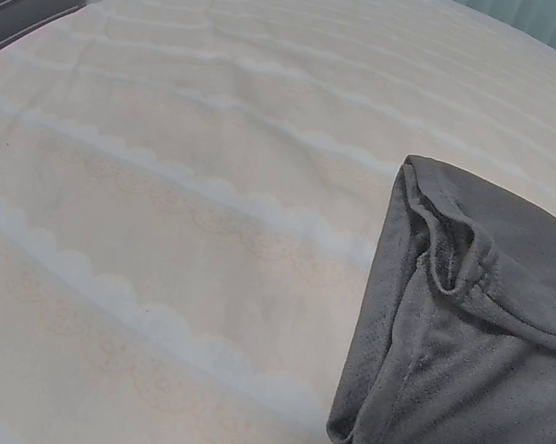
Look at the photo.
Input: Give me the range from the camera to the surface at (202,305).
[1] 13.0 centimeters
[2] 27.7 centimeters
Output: [1]
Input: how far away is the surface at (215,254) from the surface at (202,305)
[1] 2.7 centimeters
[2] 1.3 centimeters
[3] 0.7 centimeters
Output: [1]
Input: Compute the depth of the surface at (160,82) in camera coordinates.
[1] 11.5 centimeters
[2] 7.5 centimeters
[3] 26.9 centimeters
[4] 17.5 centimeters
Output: [3]
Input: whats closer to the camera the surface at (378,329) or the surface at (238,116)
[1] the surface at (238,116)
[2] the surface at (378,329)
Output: [2]
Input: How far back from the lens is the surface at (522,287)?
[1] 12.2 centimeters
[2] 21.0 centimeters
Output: [1]
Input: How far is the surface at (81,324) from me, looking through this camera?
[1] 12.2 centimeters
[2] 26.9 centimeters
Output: [1]
